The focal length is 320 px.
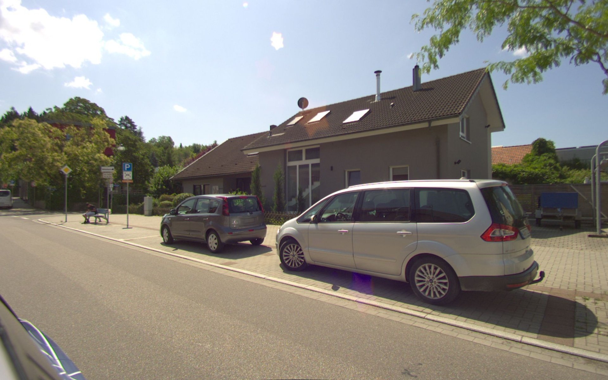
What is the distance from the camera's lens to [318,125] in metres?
20.0

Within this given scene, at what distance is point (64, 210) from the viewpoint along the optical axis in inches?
1306

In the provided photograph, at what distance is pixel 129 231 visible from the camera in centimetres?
1458

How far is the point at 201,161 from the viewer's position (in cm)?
3097

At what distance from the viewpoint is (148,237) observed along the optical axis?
41.1ft

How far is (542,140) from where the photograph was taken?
34.6 m

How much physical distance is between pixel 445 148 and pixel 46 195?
37992mm

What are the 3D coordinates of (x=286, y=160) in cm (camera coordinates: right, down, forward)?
(-82, -177, 2039)

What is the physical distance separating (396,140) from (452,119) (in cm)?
289

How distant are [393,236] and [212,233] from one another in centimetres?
534

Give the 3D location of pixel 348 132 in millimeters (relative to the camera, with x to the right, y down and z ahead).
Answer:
(2522, -2846, 16266)

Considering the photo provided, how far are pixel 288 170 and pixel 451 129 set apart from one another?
32.9ft

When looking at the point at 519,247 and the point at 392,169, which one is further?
the point at 392,169

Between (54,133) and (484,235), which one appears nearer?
(484,235)

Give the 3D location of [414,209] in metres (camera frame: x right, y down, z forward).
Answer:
(1.69, 0.30, 4.64)

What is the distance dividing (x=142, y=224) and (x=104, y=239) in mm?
6525

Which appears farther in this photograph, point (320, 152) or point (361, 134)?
point (320, 152)

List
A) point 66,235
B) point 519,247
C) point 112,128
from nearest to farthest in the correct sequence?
1. point 519,247
2. point 66,235
3. point 112,128

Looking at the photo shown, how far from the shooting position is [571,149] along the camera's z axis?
3724 centimetres

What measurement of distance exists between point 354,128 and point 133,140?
80.0 feet

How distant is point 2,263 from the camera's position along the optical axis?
722 cm

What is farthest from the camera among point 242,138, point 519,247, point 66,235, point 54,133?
point 54,133

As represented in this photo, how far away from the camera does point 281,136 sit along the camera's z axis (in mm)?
21101
